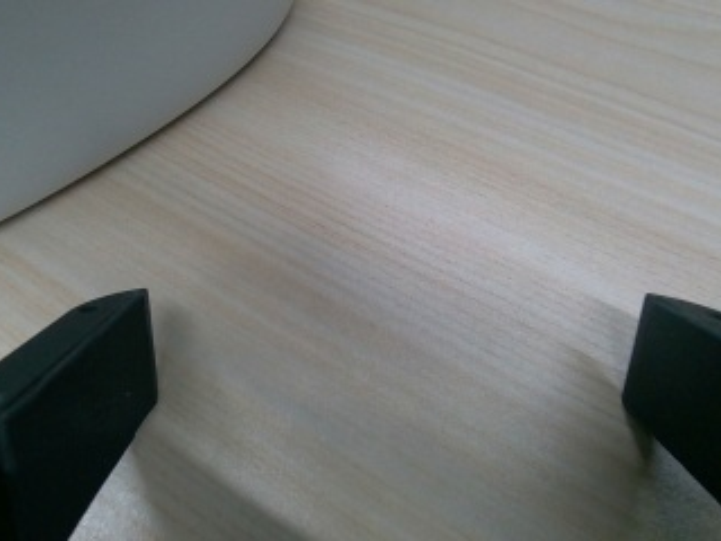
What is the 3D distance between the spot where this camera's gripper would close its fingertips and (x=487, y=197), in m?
0.038

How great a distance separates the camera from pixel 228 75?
0.438ft

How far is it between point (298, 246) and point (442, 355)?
4.1 cm

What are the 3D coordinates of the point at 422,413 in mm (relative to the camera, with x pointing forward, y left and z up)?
(98, -12, -29)

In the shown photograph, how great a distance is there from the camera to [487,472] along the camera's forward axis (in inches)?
3.70

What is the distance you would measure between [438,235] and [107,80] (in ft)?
0.273

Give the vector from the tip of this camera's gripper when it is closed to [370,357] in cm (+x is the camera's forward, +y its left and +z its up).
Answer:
(-0.9, 0.2, -1.2)

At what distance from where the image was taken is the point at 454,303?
11.0cm

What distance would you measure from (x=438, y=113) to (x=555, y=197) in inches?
1.52

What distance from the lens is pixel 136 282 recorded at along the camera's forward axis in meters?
0.109

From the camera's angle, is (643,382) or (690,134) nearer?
(643,382)

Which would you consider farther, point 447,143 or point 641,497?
point 447,143

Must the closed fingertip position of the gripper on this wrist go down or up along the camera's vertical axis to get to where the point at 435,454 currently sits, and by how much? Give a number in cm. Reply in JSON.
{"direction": "down", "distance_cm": 2.9}

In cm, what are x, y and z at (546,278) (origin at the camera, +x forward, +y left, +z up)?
(11.3, -4.2, -0.2)

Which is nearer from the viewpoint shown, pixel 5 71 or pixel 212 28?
pixel 5 71

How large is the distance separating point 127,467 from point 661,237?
0.128m

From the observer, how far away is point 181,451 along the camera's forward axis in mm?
93

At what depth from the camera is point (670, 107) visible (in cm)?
13.9

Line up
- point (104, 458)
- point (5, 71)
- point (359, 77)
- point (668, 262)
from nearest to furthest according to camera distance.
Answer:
1. point (104, 458)
2. point (5, 71)
3. point (668, 262)
4. point (359, 77)

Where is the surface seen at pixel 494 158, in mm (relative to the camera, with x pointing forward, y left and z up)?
(129, -35, 29)

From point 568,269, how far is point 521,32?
0.082 metres

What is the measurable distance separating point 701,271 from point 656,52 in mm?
74

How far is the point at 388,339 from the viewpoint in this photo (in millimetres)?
105

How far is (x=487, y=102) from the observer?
0.452 feet

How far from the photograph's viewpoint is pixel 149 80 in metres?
0.114

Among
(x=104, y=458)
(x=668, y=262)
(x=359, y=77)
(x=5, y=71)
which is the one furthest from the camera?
(x=359, y=77)

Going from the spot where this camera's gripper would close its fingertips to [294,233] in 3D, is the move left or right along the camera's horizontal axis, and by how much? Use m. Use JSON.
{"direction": "left", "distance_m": 0.020}
